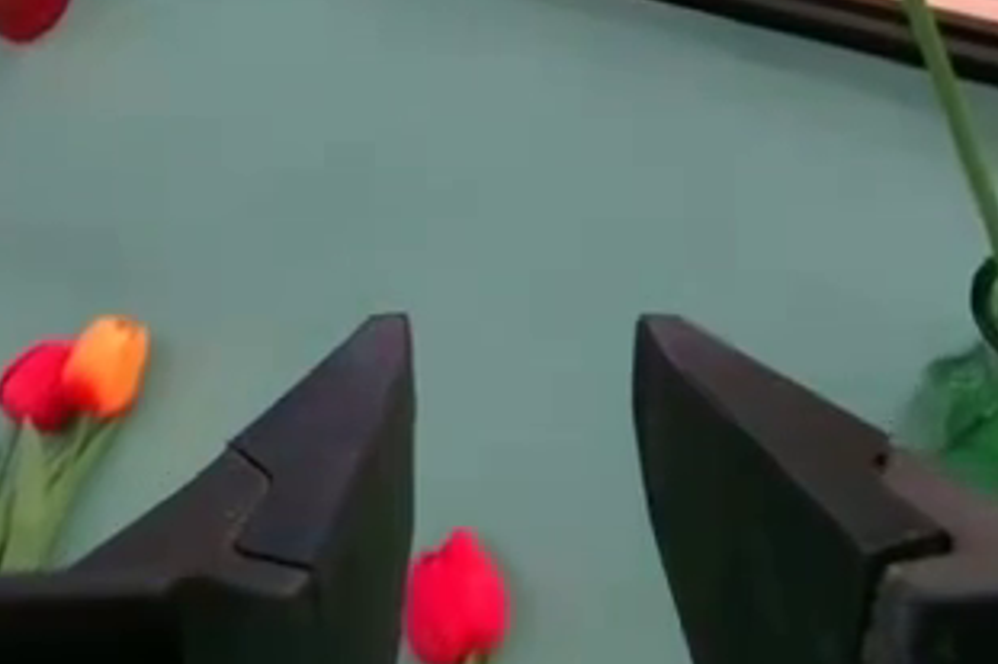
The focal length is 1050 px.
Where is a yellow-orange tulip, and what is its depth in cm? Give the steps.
Position in the image: (110, 354)
Opposite edges: (95, 414), (114, 319)
Size in pixels = sqrt((114 - 95)^2 + (414 - 319)^2) = 97 px
Real size: about 4.3 cm
Depth = focal length * real size / size in pixels = 1050 * 4.3 / 97 = 46.5 cm
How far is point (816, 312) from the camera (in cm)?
40.0
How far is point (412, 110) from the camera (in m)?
0.519
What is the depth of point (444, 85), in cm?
51.9
